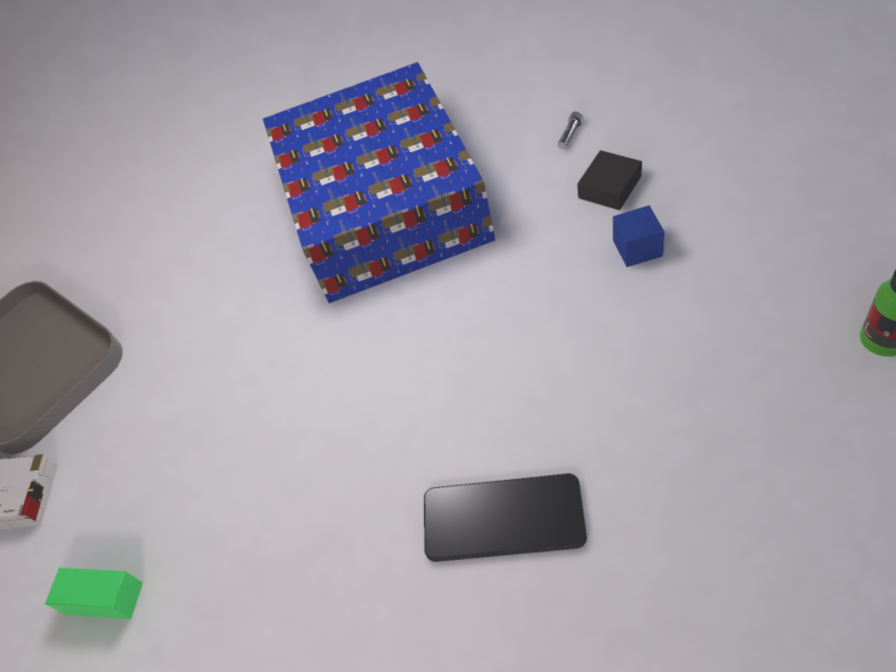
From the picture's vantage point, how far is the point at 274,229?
1.03m

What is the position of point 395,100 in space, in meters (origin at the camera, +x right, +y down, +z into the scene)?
(-0.066, -0.293, 0.986)

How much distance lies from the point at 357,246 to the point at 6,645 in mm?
529

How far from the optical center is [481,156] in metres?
1.04

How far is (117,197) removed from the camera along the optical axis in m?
1.13

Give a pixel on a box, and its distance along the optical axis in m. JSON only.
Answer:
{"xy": [609, 179], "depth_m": 0.942}

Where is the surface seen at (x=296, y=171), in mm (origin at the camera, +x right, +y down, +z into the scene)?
(-180, -196, 942)

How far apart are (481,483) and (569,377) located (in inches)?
5.91

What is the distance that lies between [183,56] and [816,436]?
111.8cm

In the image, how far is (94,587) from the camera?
0.74 metres

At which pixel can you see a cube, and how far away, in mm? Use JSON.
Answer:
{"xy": [638, 236], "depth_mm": 862}

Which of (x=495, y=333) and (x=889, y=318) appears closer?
(x=889, y=318)

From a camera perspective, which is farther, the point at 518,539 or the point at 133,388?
the point at 133,388

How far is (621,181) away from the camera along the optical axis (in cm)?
93.7

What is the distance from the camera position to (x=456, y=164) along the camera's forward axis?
2.949ft

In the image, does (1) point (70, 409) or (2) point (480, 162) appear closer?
(1) point (70, 409)

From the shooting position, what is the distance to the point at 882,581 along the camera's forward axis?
2.161 ft

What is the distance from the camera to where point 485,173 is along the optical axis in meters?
1.02

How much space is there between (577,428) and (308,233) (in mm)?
361
